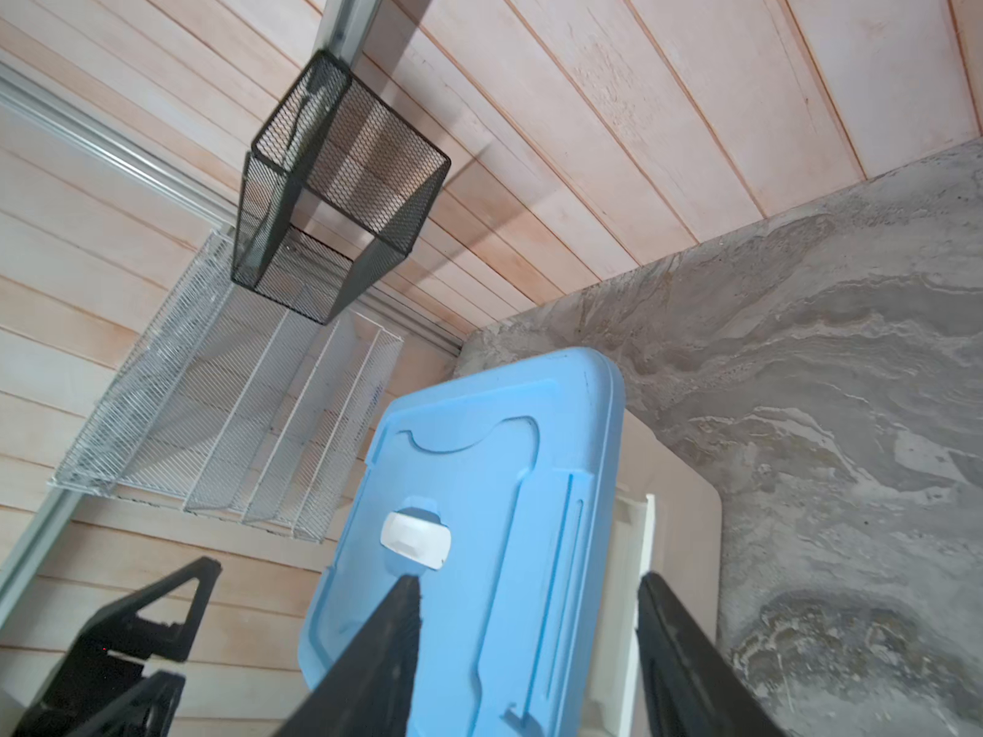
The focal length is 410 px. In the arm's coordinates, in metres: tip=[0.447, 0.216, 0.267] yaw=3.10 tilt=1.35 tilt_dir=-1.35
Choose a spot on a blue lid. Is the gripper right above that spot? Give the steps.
Blue lid: at (491, 456)
Spot straight below the gripper: (887, 695)
Gap right in the image ≈ -0.108 m
Gap up in the image ≈ 0.111 m
Image right, in the arm's axes = (cos(yaw), sin(yaw)) = (cos(3.10), sin(3.10)) = (-0.999, 0.042)
Image up, in the arm's axes = (-sin(yaw), cos(yaw)) = (-0.042, -0.999)
Move = gap right × image right + gap up × image up = -0.108 × (-0.999, 0.042) + 0.111 × (-0.042, -0.999) = (0.103, -0.115) m
New position = tip + move = (0.447, 0.216) + (0.103, -0.115) = (0.550, 0.101) m
Distance to move = √(0.103² + (-0.115)²) = 0.154 m
Lined up (within 0.02 m)? 0.154 ≥ 0.02, so no
